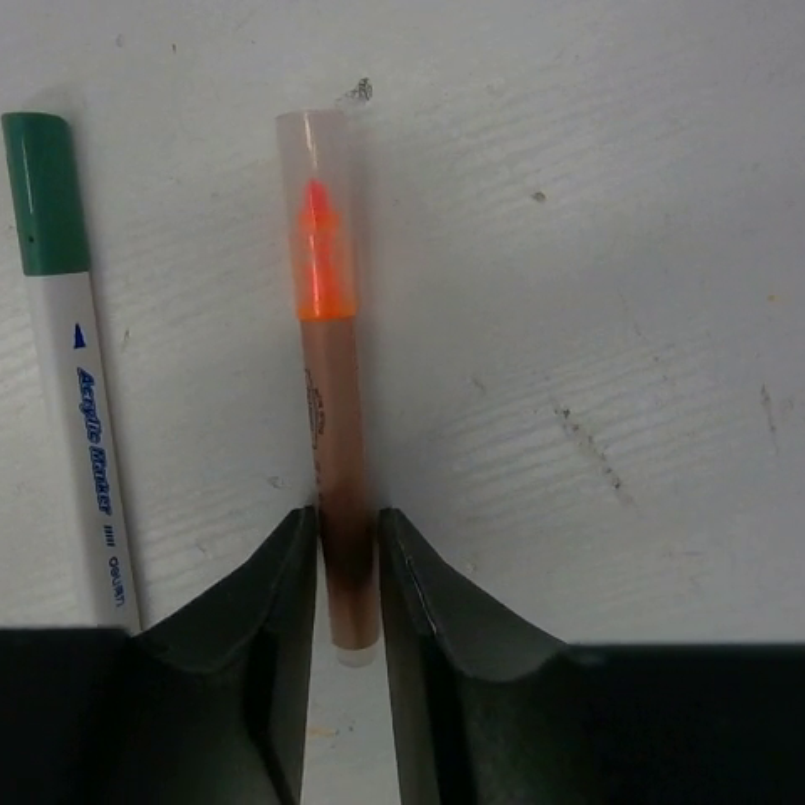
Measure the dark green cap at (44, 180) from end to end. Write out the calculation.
True size ≈ 3.0 cm
Edges: (34, 112), (58, 273)
Size in pixels = √((58 - 34)² + (273 - 112)²) = 163 px
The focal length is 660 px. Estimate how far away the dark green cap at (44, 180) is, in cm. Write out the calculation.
Depth = focal length × true size / size in pixels = 660 × 3.0 / 163 = 12.1 cm
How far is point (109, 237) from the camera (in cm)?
13.7
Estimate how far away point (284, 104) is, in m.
0.13
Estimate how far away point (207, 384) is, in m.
0.14
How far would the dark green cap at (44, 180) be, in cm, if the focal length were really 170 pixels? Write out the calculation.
Depth = focal length × true size / size in pixels = 170 × 3.0 / 163 = 3.1 cm
